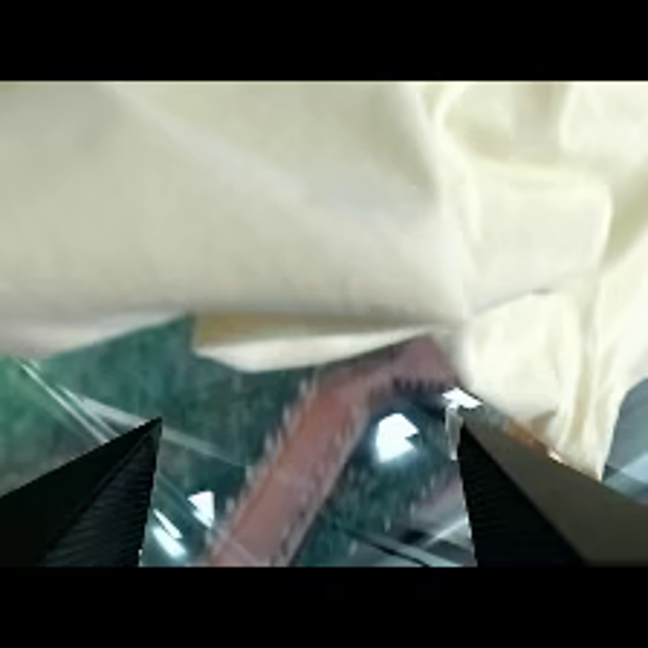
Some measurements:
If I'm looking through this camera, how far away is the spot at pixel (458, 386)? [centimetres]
The depth is 31.8 cm.
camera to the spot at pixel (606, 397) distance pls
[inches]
About 15.5 in from the camera.
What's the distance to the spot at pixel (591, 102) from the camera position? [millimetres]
Around 282 mm.
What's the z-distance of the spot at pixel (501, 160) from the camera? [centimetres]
26.7 cm, roughly.
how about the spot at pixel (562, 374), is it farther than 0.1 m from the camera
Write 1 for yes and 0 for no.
1
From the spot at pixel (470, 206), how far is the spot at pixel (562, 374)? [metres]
Close to 0.134 m.
